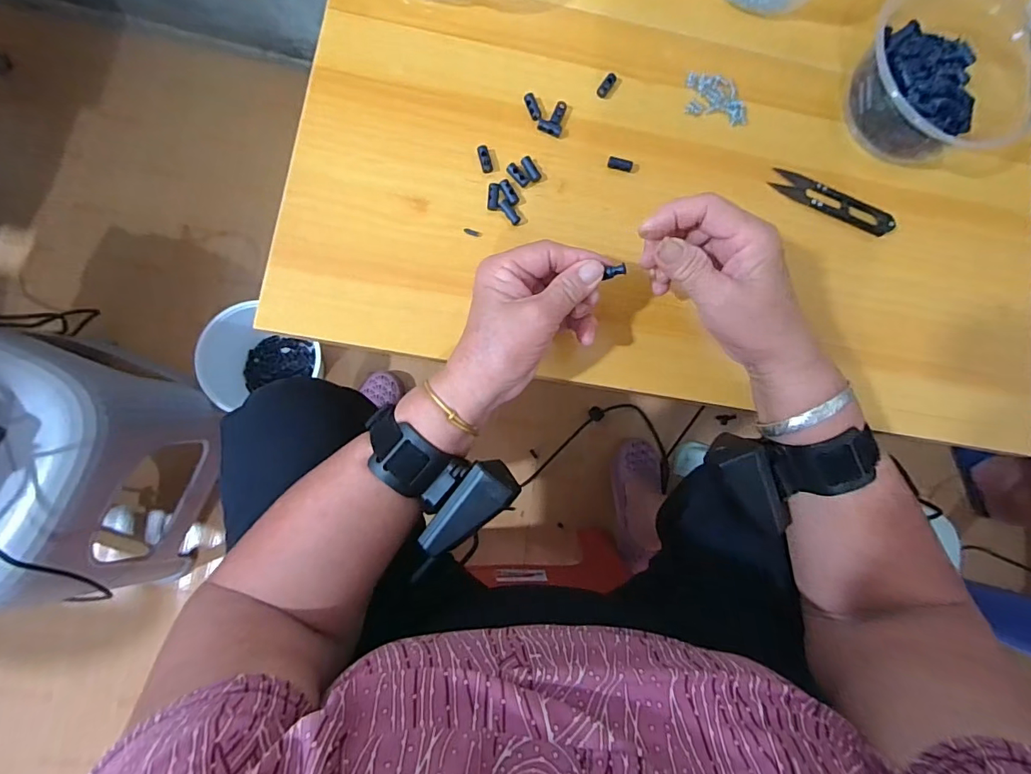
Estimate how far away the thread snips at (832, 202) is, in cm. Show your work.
Edges: (773, 171), (896, 226)
Real span ≈ 10.6 cm
Span in the image = sqrt((896 - 773)^2 + (226 - 171)^2) = 135 px
Focal length ≈ 480 px
Depth = focal length * real span / span in the image = 480 * 10.6 / 135 = 37.7 cm
